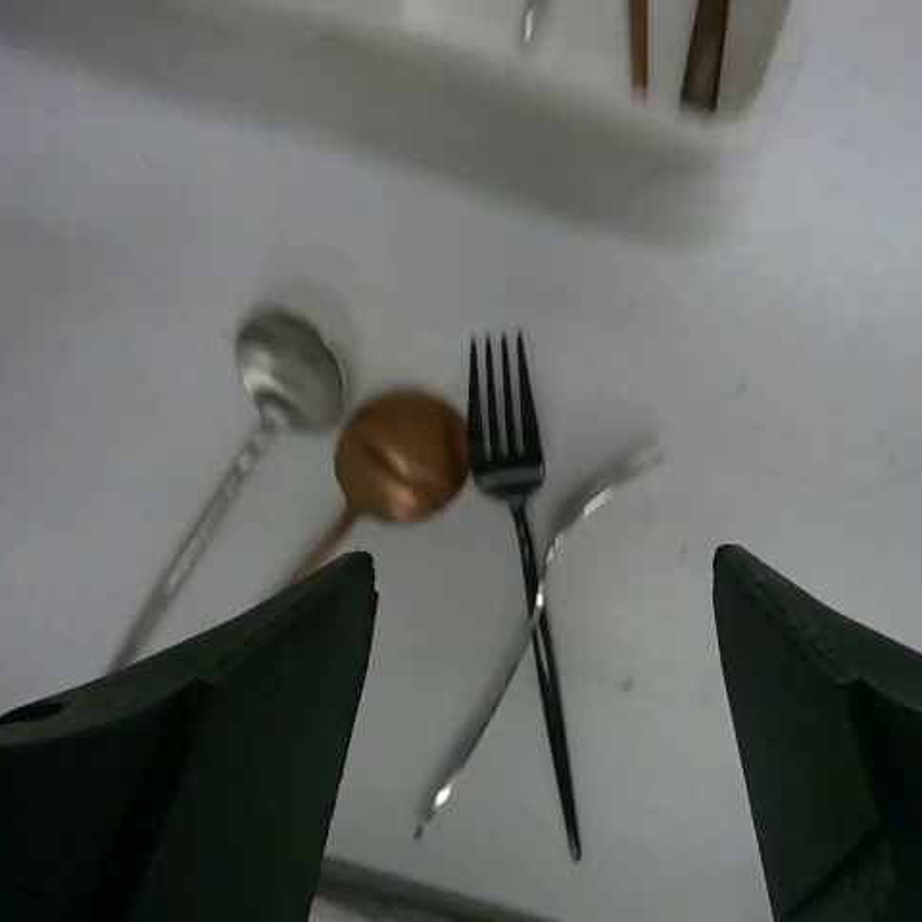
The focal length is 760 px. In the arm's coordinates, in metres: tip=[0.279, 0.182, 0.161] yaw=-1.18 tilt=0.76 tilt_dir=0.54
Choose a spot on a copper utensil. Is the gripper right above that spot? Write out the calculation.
Copper utensil: pixel (402, 450)
Spot straight below the gripper: (606, 472)
Offset right in the image ≈ -0.073 m
Offset up in the image ≈ 0.009 m
Image right, in the arm's axes = (cos(yaw), sin(yaw)) = (cos(-1.18), sin(-1.18)) = (0.381, -0.925)
Image up, in the arm's axes = (-sin(yaw), cos(yaw)) = (0.925, 0.381)
Move = offset right × image right + offset up × image up = -0.073 × (0.381, -0.925) + 0.009 × (0.925, 0.381) = (-0.019, 0.071) m
Goal = tip + move = (0.279, 0.182) + (-0.019, 0.071) = (0.260, 0.253) m
Length of the move = √((-0.019)² + 0.071²) = 0.073 m
Lined up (within 0.02 m)? 0.073 ≥ 0.02, so no
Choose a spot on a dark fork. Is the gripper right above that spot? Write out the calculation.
Dark fork: pixel (504, 442)
Spot straight below the gripper: (606, 472)
Offset right in the image ≈ -0.036 m
Offset up in the image ≈ 0.012 m
Image right, in the arm's axes = (cos(yaw), sin(yaw)) = (cos(-1.18), sin(-1.18)) = (0.381, -0.925)
Image up, in the arm's axes = (-sin(yaw), cos(yaw)) = (0.925, 0.381)
Move = offset right × image right + offset up × image up = -0.036 × (0.381, -0.925) + 0.012 × (0.925, 0.381) = (-0.003, 0.038) m
Goal = tip + move = (0.279, 0.182) + (-0.003, 0.038) = (0.276, 0.220) m
Length of the move = √((-0.003)² + 0.038²) = 0.038 m
Lined up (within 0.02 m)? 0.038 ≥ 0.02, so no
